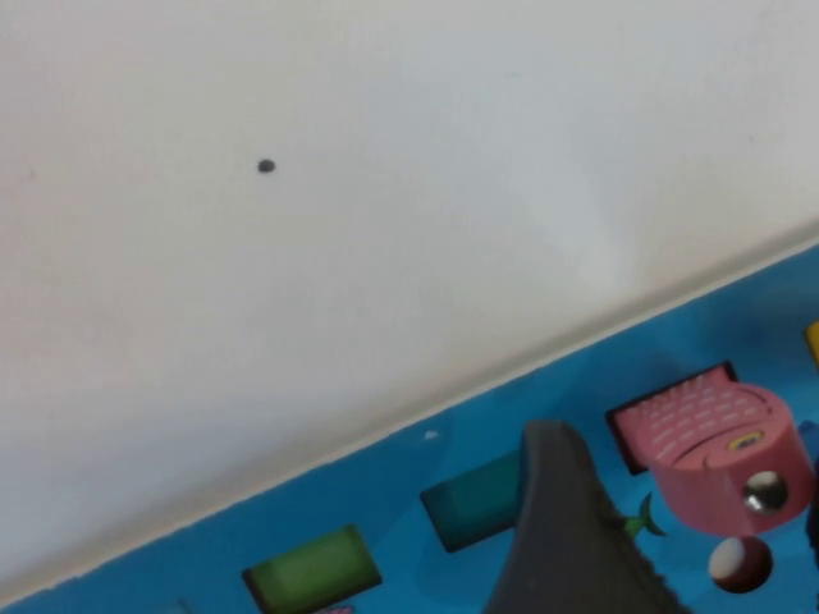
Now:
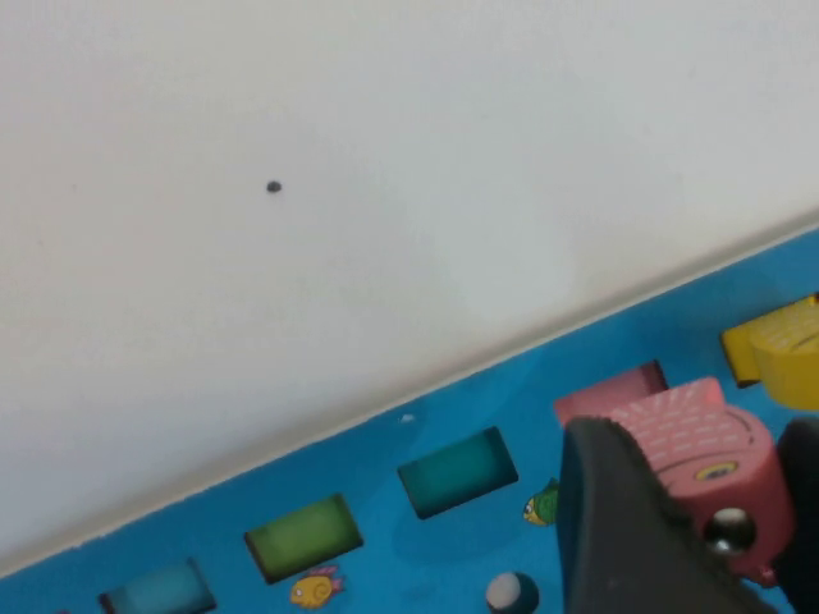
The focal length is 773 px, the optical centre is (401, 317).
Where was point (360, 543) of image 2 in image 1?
[378, 580]
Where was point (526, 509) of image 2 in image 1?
hidden
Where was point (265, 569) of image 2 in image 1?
[267, 610]
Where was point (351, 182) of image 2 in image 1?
[357, 155]
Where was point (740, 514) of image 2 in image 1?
moved
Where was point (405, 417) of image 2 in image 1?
[427, 434]
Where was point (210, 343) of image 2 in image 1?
[196, 351]
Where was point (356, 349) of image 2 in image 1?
[368, 355]
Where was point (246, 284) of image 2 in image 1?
[236, 281]
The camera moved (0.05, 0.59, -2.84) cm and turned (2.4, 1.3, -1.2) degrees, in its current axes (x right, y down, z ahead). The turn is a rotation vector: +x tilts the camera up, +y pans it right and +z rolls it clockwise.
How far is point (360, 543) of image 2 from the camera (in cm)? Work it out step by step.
In image 1: (378, 580)
Lens distortion: small
With the camera's turn undone = (378, 580) rotated by (-2.4, -1.3, 1.2) degrees = (354, 616)
Disparity in y = 616 − 543 = 73 px
Pixels from centre = 616 − 317 = 299 px
Depth = (focal length × move down − pixels from centre × move ahead) ÷ disparity = (773 × 0.59 − 299 × (-2.84)) ÷ 73 = (456.07 − (-849.16)) ÷ 73 = 1305.23 ÷ 73 = 17.9 cm
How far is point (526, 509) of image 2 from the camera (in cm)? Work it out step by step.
In image 1: hidden, so can't triangulate
Depth by eye ≈ 17.9 cm
